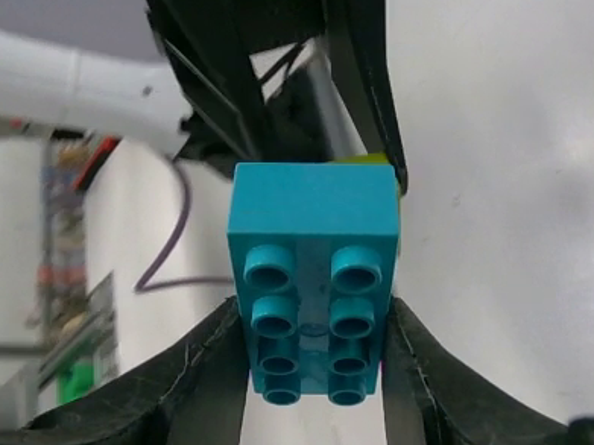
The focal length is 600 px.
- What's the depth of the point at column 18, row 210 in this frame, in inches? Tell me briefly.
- Somewhere near 92.3 in.
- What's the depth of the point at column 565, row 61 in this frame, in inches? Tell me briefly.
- Somewhere near 16.2 in.
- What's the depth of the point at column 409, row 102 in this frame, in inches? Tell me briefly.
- Somewhere near 20.7 in.
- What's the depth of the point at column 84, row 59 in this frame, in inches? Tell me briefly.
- Somewhere near 18.8 in.
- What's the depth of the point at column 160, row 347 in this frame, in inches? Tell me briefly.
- Somewhere near 31.6 in.
